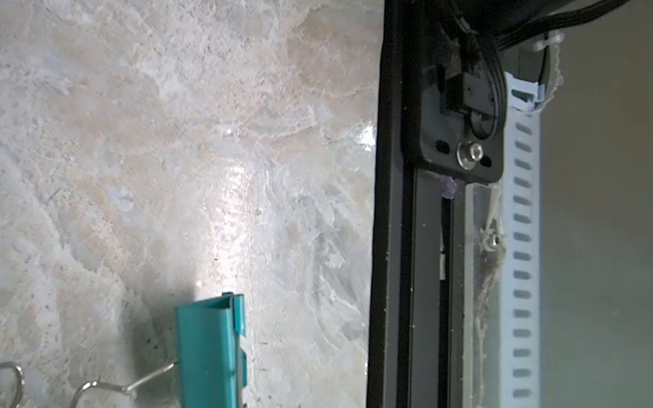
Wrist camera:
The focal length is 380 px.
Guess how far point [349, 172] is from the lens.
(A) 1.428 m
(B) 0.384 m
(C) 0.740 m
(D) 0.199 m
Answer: D
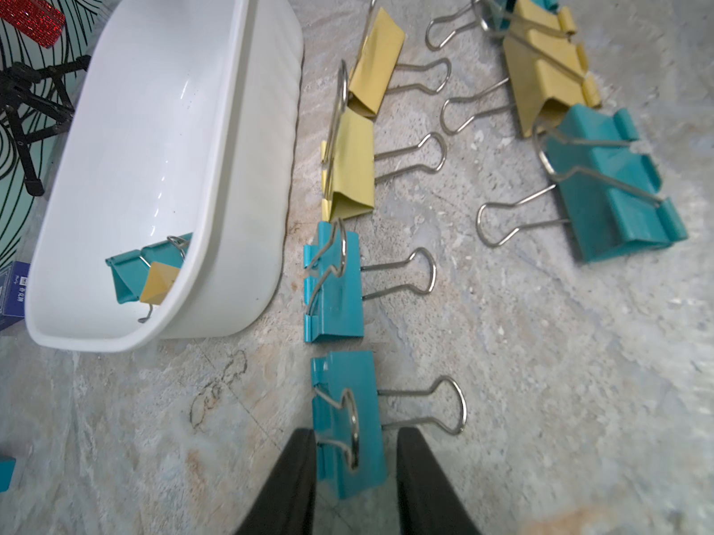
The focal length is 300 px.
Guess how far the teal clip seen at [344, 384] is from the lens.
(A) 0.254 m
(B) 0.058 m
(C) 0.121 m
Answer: C
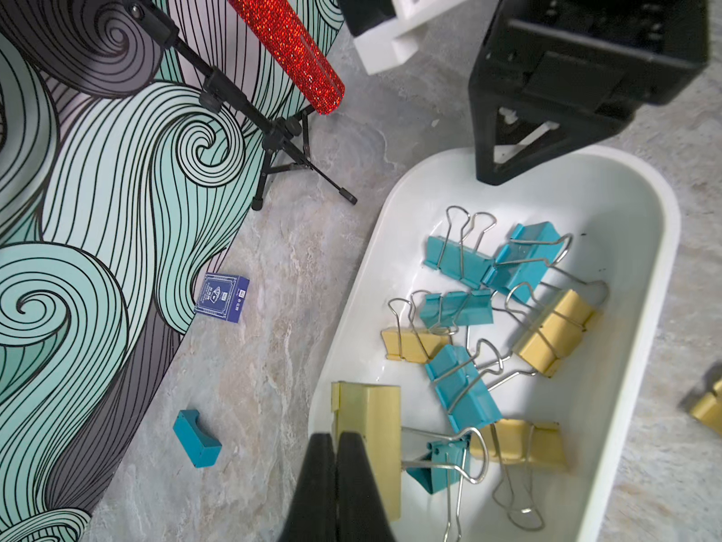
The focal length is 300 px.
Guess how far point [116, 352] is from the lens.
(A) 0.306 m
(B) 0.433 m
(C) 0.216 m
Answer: B
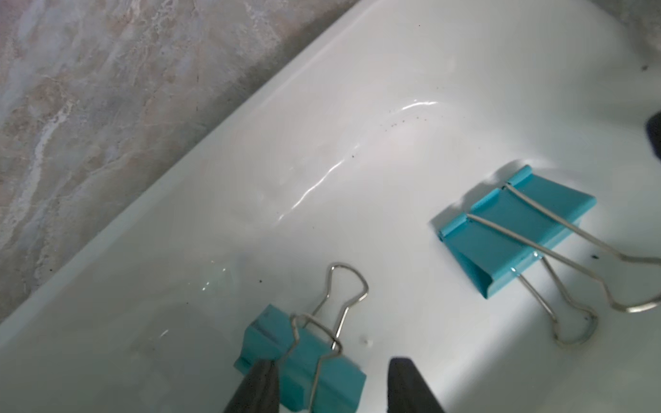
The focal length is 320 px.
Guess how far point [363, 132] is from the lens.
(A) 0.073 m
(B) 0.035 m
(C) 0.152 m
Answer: C
